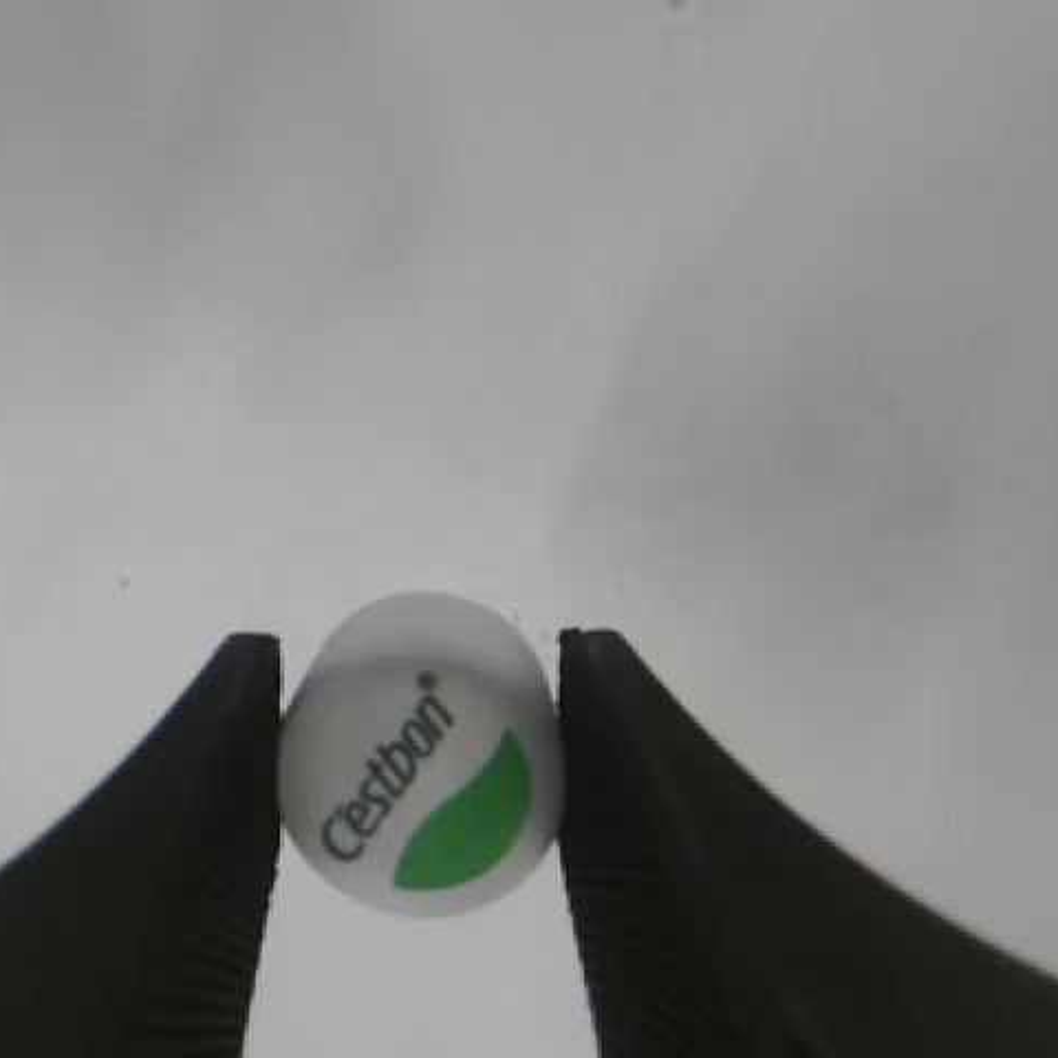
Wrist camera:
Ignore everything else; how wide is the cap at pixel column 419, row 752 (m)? About 0.028 m.
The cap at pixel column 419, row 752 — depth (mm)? It's about 106 mm away.
